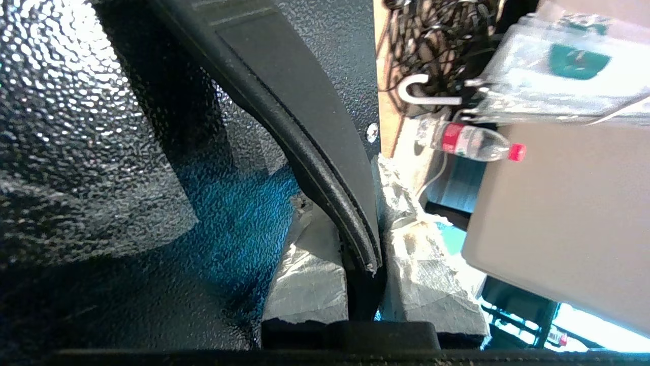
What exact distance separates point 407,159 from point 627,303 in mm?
465

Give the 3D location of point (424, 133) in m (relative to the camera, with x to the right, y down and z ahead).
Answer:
(0.211, -0.110, 0.712)

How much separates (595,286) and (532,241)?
0.409 feet

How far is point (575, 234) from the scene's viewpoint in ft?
2.066

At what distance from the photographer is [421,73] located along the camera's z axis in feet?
1.981

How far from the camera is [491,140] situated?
64.5cm

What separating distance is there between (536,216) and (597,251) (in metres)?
0.115

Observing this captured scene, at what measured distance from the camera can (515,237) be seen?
27.24 inches

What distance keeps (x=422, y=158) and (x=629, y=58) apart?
0.383 metres

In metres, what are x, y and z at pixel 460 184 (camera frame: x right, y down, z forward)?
(0.383, 0.001, 0.936)

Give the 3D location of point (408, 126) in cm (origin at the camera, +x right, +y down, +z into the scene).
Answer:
(17.0, -12.1, 68.5)

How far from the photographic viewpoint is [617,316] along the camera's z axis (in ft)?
1.892

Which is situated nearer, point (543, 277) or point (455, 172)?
point (543, 277)

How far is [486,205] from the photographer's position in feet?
2.410

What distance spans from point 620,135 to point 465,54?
1.076ft

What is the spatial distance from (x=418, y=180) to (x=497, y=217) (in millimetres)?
189

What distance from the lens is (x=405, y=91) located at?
609mm

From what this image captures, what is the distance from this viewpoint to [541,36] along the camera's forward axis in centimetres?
53.9

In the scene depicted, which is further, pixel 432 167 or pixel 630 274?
pixel 432 167

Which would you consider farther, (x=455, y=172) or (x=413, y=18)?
(x=455, y=172)

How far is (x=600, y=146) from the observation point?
2.039ft
